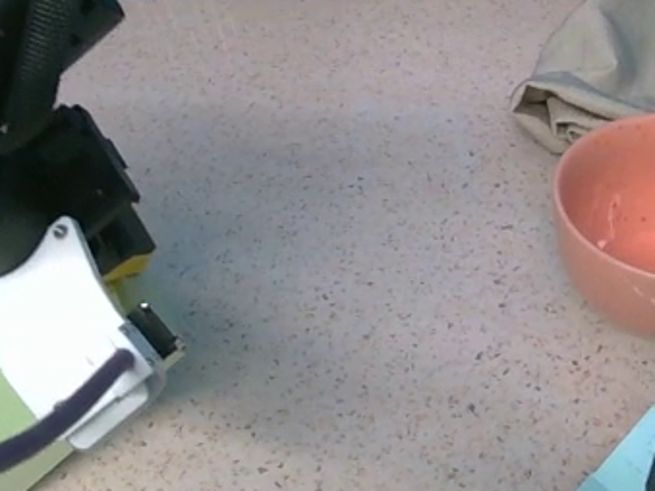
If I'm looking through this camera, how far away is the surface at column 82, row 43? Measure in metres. 0.229 m
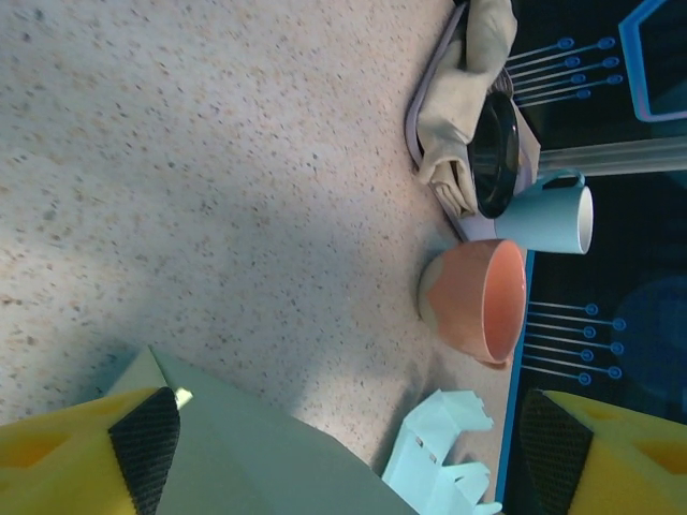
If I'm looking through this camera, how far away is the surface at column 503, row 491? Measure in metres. 0.671 m
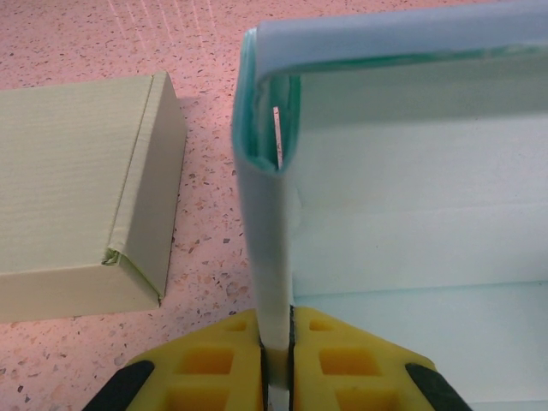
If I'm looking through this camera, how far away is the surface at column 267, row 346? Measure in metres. 0.067 m
